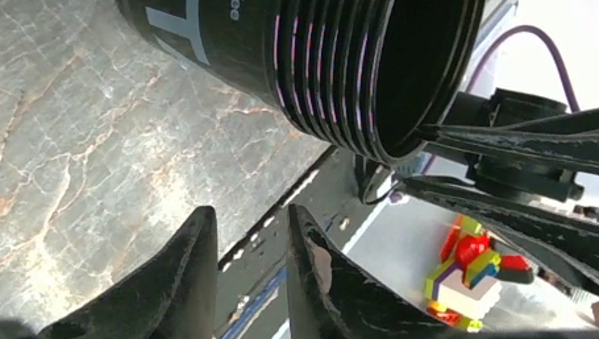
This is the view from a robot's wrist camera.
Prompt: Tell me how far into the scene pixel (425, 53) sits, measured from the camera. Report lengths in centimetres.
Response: 20.9

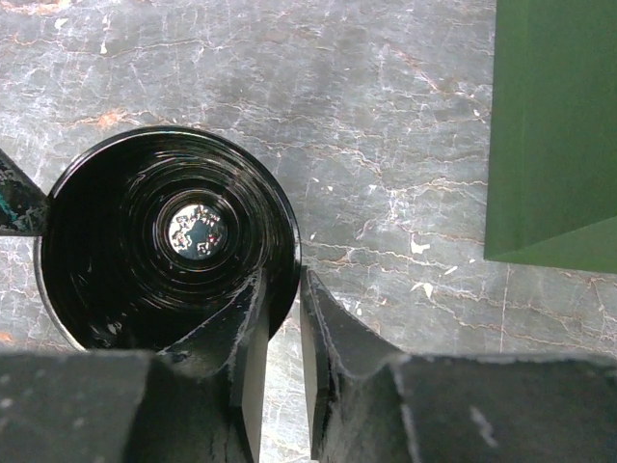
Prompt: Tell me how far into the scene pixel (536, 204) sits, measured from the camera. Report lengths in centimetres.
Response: 17.6

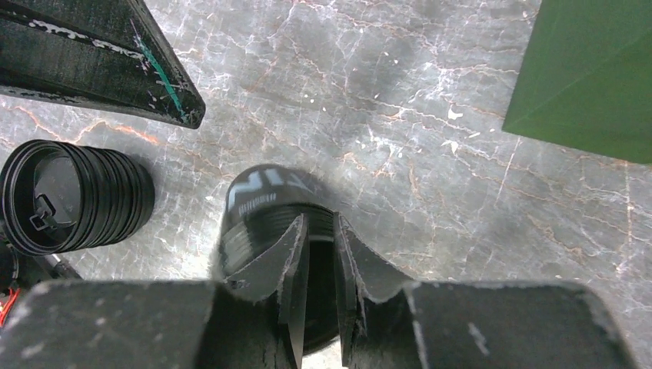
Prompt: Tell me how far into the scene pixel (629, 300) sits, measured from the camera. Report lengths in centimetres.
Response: 23.3

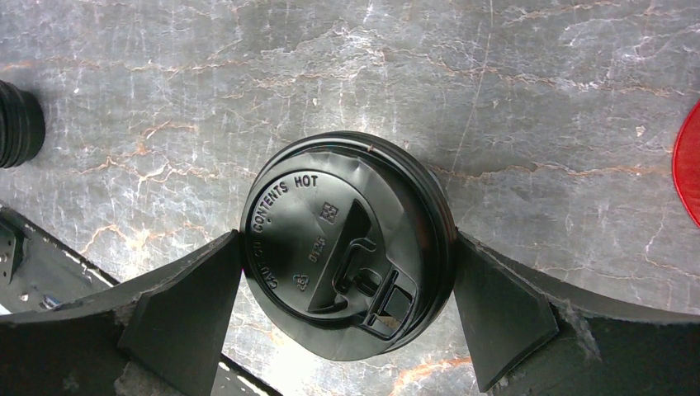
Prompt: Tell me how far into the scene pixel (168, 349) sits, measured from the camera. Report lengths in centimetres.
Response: 8.8

